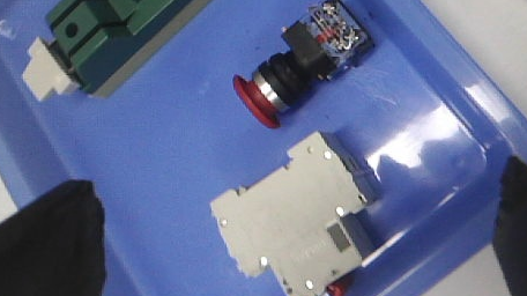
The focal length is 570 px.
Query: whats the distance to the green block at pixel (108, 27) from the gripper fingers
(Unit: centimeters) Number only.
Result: 23
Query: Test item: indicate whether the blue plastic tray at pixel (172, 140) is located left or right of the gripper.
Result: left
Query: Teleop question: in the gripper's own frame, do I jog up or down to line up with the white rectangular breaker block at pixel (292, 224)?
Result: down
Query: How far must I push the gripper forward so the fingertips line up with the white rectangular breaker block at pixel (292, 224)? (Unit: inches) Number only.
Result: 5
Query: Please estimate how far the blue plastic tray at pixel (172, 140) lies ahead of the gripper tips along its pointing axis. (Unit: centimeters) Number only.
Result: 21
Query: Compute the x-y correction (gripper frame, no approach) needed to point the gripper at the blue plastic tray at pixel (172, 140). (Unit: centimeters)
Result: 7 left and 8 down
